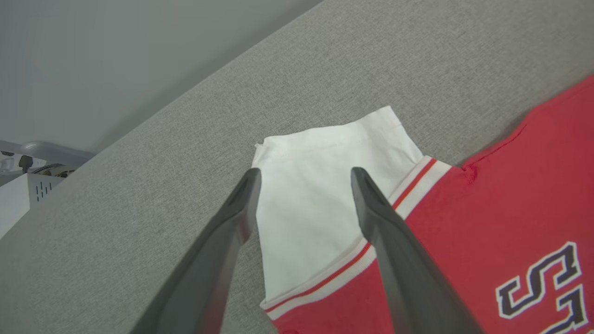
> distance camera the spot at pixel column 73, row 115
398 mm
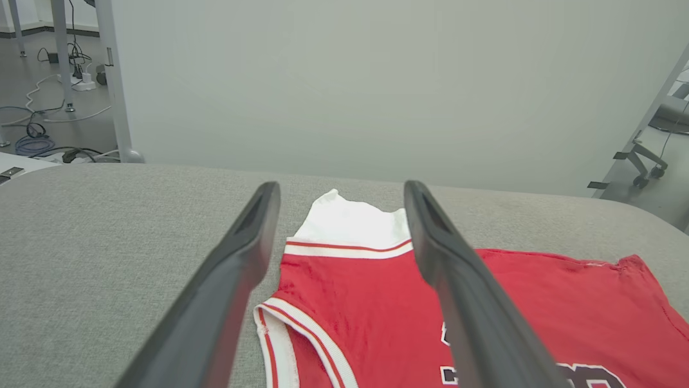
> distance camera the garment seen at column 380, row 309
282 mm
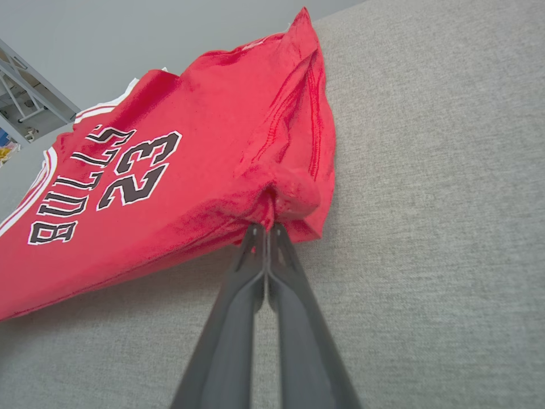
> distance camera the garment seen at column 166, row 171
237 mm
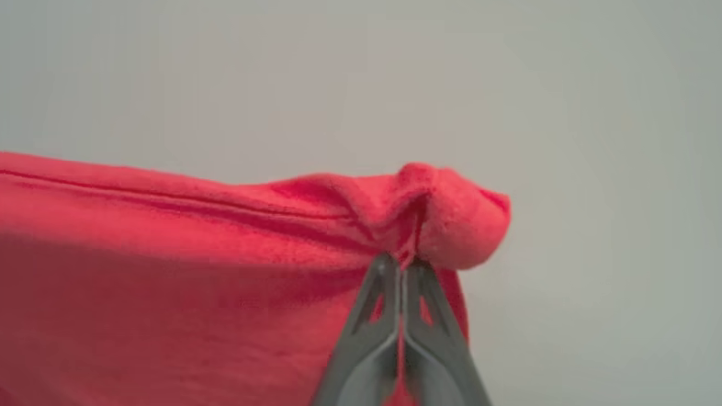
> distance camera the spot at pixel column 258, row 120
284 mm
